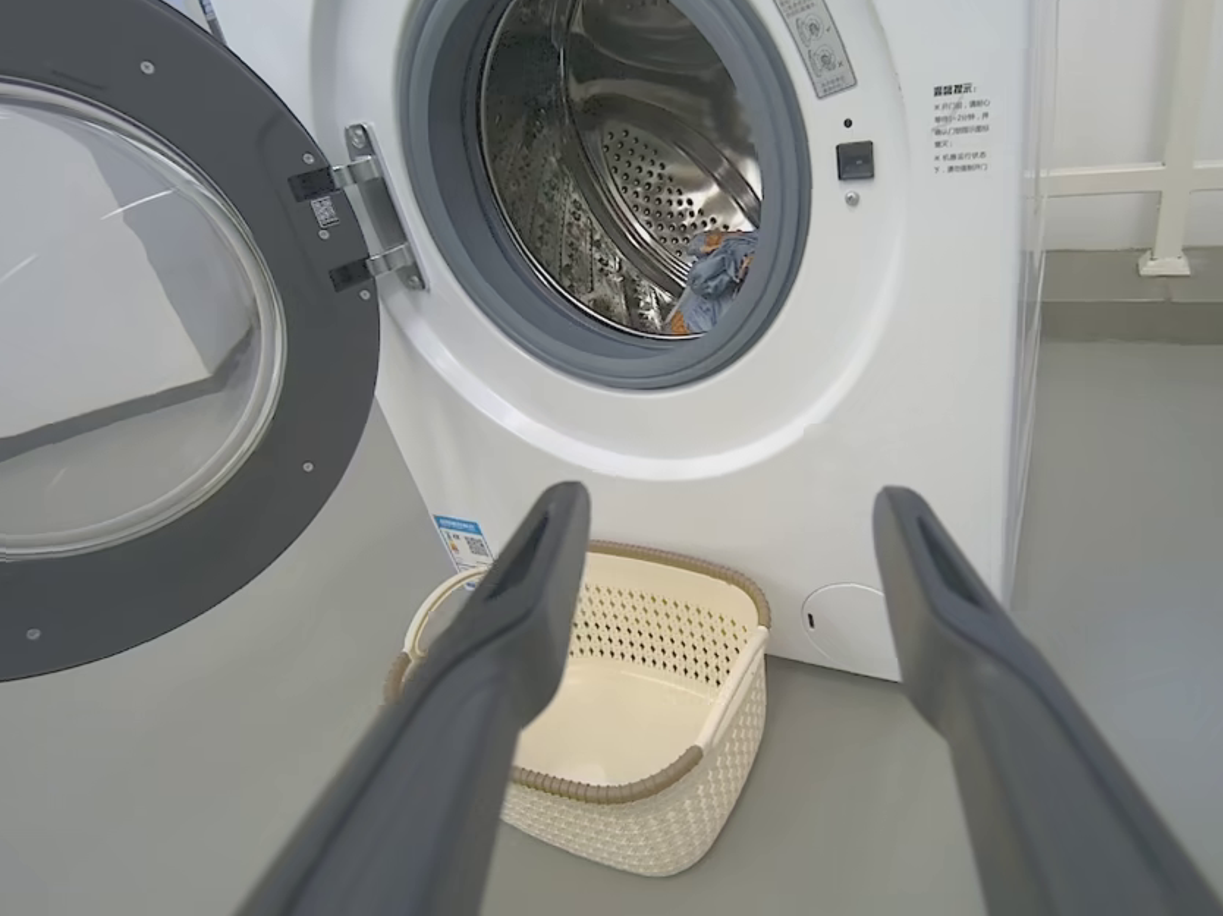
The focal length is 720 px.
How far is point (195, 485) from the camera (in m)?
0.49
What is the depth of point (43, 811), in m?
0.64
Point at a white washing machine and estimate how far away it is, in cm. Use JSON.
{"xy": [647, 53], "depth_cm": 73.5}
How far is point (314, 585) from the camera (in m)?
0.89
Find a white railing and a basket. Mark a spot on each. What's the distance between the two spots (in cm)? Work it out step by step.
White railing: pixel (1182, 173), depth ~ 101.1 cm
Basket: pixel (641, 796), depth ~ 41.6 cm
Gap in the image plane ~ 88.9 cm
Depth gap = 101.1 - 41.6 = 59.5 cm
Total distance = sqrt(gap in the image plane**2 + depth gap**2) = sqrt(88.9**2 + 59.5**2) = 107.0 cm
